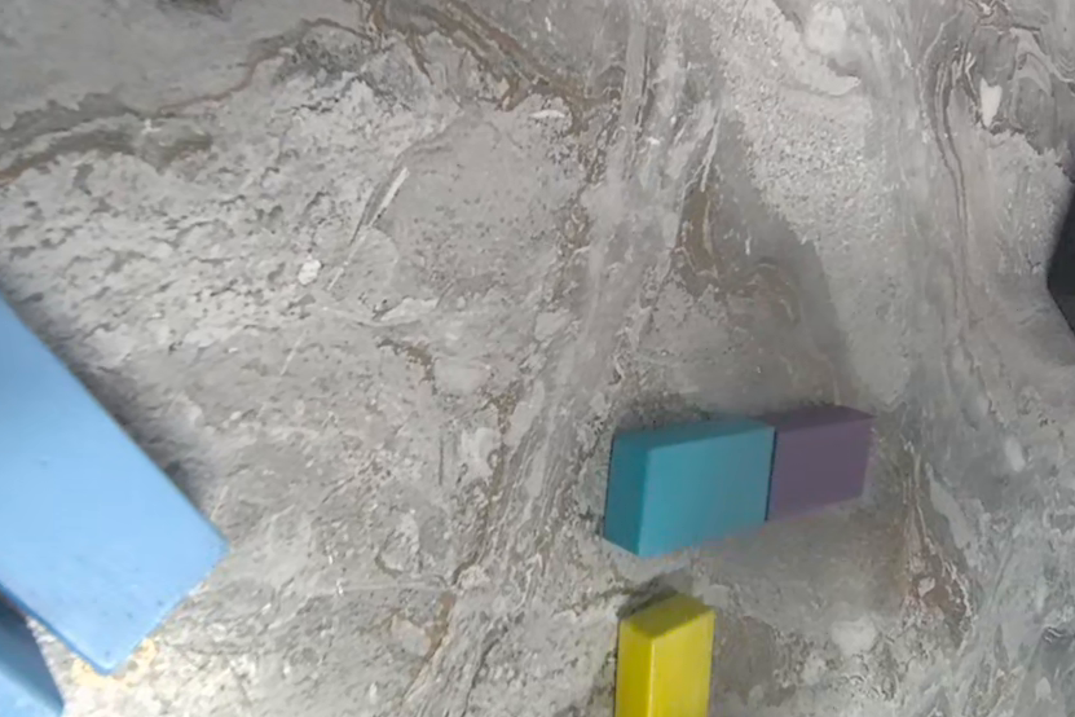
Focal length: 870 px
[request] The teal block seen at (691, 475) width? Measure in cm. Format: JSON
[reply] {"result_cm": 3.4}
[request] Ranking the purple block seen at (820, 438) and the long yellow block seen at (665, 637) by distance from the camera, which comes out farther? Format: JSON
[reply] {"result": "purple block"}
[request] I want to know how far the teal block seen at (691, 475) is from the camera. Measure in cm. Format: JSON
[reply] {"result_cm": 24.7}
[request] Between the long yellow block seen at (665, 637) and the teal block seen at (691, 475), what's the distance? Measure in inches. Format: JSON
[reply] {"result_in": 1.8}
